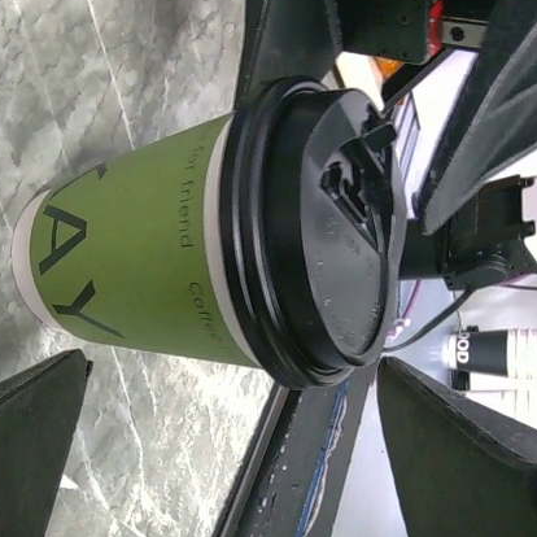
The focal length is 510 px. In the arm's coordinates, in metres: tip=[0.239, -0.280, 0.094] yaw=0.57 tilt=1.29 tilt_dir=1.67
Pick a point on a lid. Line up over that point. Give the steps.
Lid: pixel (315, 234)
Where the gripper would land: (228, 365)
Offset right in the picture ≈ -0.019 m (as if seen from straight overhead; perspective puts the point's pixel right of the landing spot)
Offset up in the picture ≈ 0.029 m
Picture right, in the arm's axes = (cos(yaw), sin(yaw)) = (cos(0.57), sin(0.57)) = (0.842, 0.540)
Picture up, in the arm's axes = (-sin(yaw), cos(yaw)) = (-0.540, 0.842)
Move = offset right · picture right + offset up · picture up = -0.019 · (0.842, 0.540) + 0.029 · (-0.540, 0.842) = (-0.032, 0.014) m
Goal = tip + move = (0.239, -0.280) + (-0.032, 0.014) = (0.207, -0.266) m
Distance to move = √((-0.032)² + 0.014²) = 0.035 m
Lined up before the move (within 0.02 m)? 0.035 ≥ 0.02, so no
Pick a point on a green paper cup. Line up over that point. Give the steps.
Green paper cup: pixel (162, 250)
Where the gripper would land: (228, 365)
Offset right in the picture ≈ -0.027 m
Offset up in the picture ≈ 0.029 m
Picture right, in the arm's axes = (cos(yaw), sin(yaw)) = (cos(0.57), sin(0.57)) = (0.842, 0.540)
Picture up, in the arm's axes = (-sin(yaw), cos(yaw)) = (-0.540, 0.842)
Move = offset right · picture right + offset up · picture up = -0.027 · (0.842, 0.540) + 0.029 · (-0.540, 0.842) = (-0.038, 0.010) m
Goal = tip + move = (0.239, -0.280) + (-0.038, 0.010) = (0.201, -0.270) m
Distance to move = √((-0.038)² + 0.010²) = 0.039 m
Lined up before the move (within 0.02 m)? 0.039 ≥ 0.02, so no
